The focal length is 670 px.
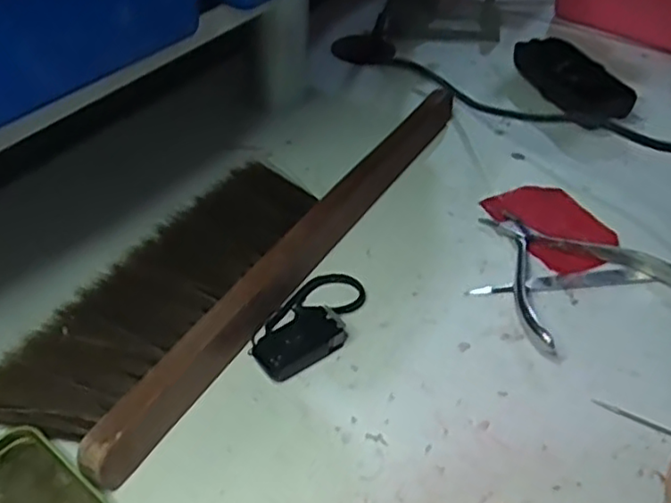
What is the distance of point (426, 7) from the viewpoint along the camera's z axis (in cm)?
63.6

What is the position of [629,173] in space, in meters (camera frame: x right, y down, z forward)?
(0.203, -0.054, 0.458)

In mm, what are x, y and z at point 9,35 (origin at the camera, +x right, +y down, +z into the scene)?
(-109, -72, 226)

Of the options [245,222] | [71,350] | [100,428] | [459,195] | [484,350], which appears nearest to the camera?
[100,428]

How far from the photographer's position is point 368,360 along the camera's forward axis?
347 millimetres

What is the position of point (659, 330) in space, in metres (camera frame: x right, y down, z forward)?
(0.179, 0.043, 0.365)

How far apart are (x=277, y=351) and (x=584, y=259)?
0.200 metres

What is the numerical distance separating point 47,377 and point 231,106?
25.9 centimetres

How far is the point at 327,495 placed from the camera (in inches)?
11.53

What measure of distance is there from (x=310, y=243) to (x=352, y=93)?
228 mm

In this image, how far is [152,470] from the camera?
0.298 metres

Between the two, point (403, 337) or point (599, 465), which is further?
point (403, 337)

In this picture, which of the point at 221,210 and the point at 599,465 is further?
the point at 221,210

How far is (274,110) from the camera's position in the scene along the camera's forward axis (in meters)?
0.522

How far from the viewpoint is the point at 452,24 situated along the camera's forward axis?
0.666 metres

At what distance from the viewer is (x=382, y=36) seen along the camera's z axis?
641mm

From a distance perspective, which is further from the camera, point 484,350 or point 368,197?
point 368,197

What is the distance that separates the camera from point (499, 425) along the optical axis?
32.1cm

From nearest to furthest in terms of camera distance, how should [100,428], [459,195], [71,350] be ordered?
[100,428] < [71,350] < [459,195]

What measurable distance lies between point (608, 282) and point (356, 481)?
19.8 cm

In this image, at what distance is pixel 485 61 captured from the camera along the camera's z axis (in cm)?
61.2

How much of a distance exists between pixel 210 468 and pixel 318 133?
28.7 centimetres

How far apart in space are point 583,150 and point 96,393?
374mm
